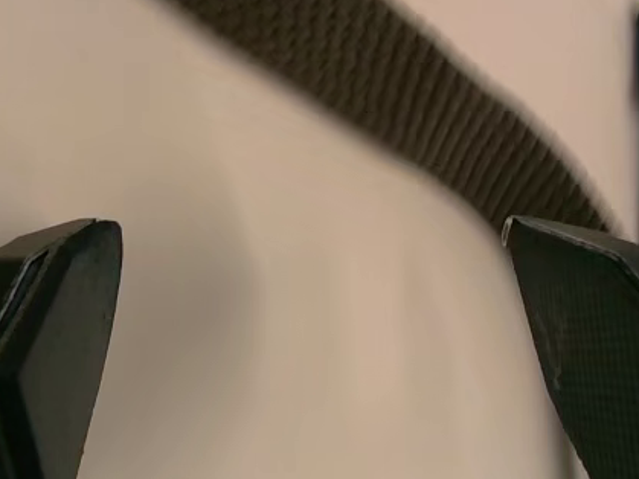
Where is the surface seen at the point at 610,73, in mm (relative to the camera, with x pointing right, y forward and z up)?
(109, 232, 62)

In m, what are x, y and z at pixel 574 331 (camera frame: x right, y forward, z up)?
(0.034, 0.084, -0.013)

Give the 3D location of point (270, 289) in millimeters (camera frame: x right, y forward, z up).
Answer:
(-11, 127, -10)

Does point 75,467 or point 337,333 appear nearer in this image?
point 75,467

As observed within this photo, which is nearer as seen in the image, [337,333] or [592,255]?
[592,255]

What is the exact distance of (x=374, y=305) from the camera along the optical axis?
0.142 meters

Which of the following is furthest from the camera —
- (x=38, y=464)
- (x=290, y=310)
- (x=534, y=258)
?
(x=290, y=310)

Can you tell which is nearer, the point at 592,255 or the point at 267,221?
the point at 592,255

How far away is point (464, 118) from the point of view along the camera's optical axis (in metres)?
0.162

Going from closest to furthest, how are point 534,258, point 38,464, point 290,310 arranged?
1. point 38,464
2. point 534,258
3. point 290,310

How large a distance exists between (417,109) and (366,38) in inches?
0.88

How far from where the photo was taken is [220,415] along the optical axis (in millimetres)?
109

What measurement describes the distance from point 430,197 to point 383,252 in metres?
0.024

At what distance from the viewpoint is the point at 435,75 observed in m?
0.157

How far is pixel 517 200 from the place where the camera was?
0.566 feet

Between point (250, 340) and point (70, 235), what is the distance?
51mm

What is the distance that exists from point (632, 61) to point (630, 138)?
0.124 feet

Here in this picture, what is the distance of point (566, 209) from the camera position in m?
0.174

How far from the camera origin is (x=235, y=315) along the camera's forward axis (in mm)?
120

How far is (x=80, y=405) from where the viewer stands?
0.075 m

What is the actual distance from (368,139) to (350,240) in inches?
1.11

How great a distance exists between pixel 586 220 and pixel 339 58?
0.085m

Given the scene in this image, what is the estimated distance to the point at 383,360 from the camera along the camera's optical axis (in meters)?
0.139
